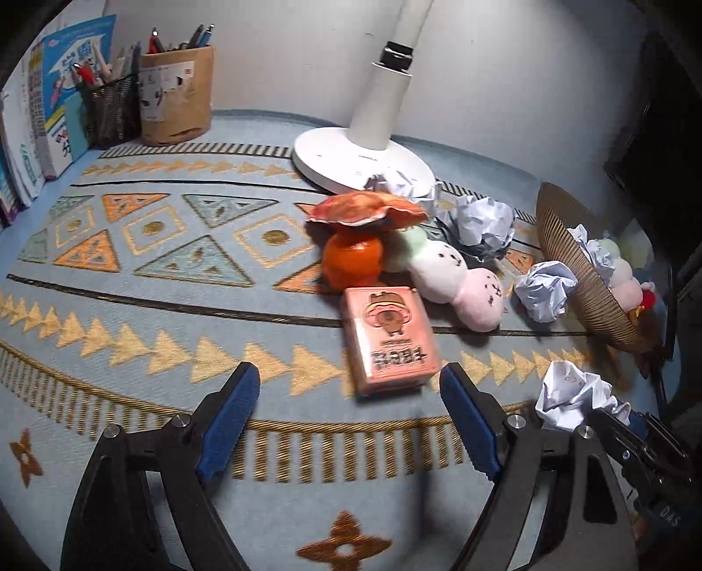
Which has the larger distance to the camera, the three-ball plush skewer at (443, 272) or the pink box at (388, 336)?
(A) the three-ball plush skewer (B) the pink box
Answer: A
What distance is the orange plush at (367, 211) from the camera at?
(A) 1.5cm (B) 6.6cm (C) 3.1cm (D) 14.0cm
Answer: D
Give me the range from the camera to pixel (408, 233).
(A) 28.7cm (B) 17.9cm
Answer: B
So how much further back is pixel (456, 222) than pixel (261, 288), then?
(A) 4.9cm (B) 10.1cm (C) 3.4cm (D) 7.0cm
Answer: D
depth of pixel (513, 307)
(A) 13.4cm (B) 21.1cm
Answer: B
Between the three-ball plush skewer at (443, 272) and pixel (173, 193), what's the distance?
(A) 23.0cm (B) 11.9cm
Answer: A
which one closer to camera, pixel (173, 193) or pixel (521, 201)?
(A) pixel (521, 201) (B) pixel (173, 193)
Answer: B
